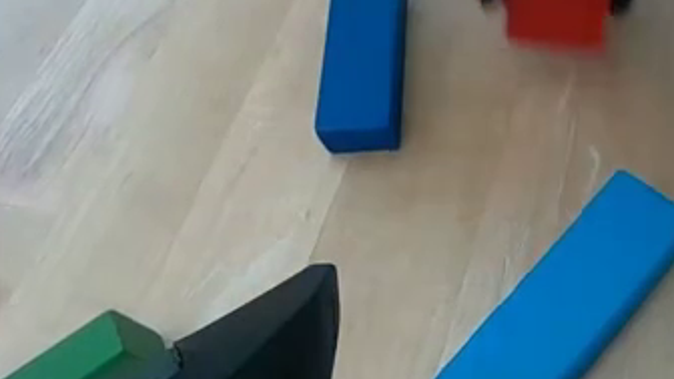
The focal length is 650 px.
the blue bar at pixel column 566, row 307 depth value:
15 cm
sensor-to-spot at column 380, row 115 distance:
20 cm
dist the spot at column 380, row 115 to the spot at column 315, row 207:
3 cm
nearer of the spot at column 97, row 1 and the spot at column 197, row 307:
the spot at column 197, row 307
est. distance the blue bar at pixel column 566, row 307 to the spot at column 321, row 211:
8 cm
